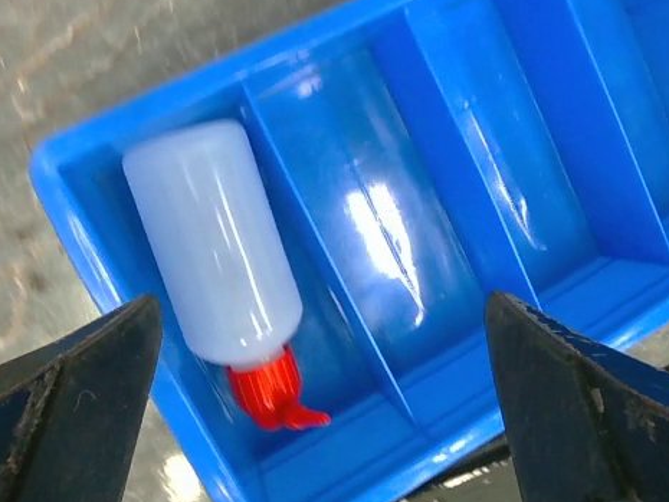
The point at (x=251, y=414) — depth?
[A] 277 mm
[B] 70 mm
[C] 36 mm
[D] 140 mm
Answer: [A]
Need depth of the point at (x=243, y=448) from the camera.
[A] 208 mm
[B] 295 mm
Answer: [B]
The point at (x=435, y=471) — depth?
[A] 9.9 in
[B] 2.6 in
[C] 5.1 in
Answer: [A]
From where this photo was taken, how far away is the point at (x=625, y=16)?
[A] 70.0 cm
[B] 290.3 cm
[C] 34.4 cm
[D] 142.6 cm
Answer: [C]
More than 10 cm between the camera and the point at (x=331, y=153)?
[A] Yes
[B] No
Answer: [A]
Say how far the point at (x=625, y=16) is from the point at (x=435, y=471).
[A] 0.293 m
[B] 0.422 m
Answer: [A]
